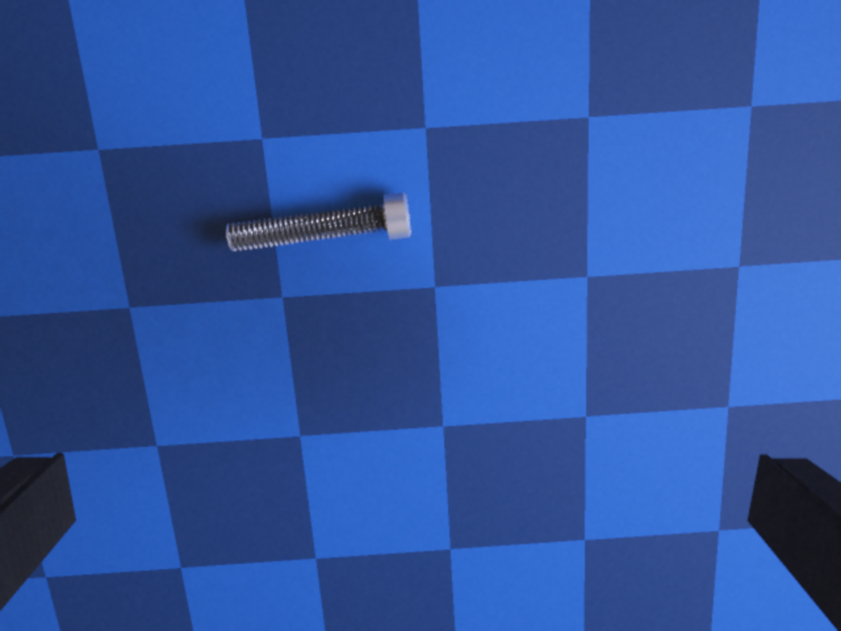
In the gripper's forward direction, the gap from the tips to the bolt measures 4 cm.
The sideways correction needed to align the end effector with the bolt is 2 cm left.
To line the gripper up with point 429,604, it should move 0 cm right and 7 cm down.
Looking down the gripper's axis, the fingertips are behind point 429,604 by 5 cm.
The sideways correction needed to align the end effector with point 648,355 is 5 cm right.
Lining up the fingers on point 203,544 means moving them 5 cm left and 5 cm down.
